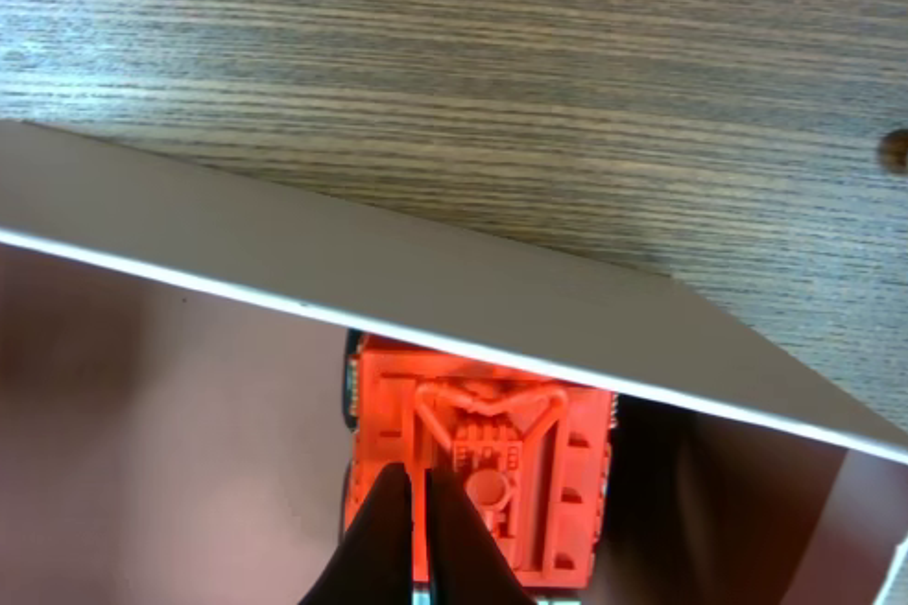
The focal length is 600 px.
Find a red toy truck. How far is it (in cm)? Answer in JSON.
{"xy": [460, 412], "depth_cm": 10.7}
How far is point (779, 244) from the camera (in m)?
0.165
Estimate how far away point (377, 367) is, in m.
0.105
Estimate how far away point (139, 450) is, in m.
0.184
